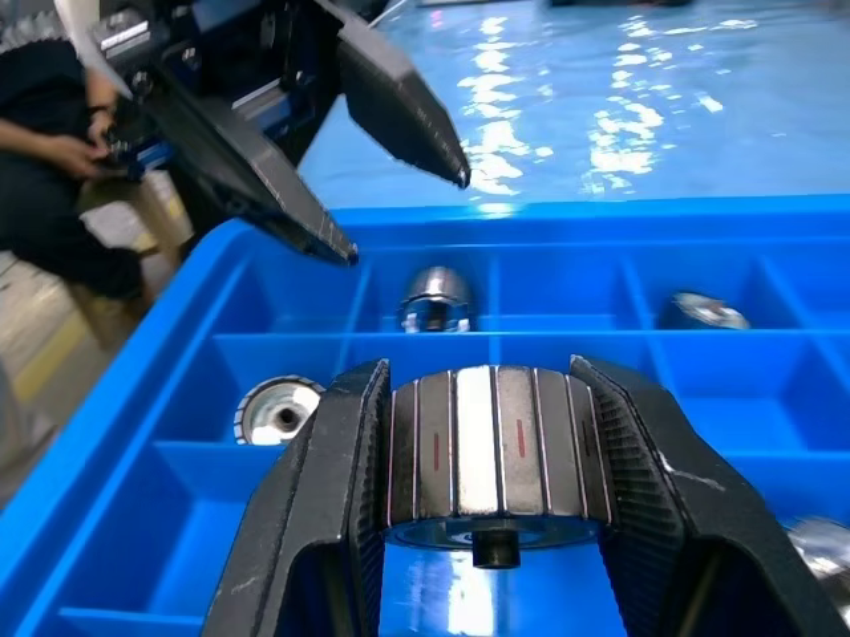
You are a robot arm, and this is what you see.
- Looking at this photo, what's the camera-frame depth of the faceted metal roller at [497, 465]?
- approximately 70 millimetres
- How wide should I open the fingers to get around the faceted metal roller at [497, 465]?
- approximately 33 millimetres
